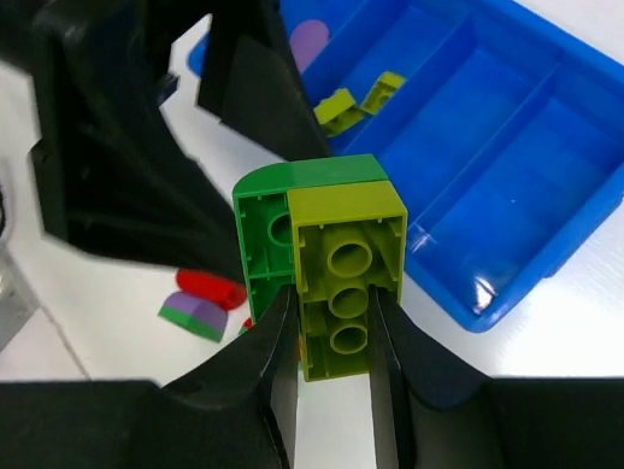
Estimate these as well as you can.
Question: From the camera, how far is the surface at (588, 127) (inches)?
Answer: About 14.5 in

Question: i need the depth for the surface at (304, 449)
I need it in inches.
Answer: About 16.3 in

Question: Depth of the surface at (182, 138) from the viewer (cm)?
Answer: About 52.3 cm

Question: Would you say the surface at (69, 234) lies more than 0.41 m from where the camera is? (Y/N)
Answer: N

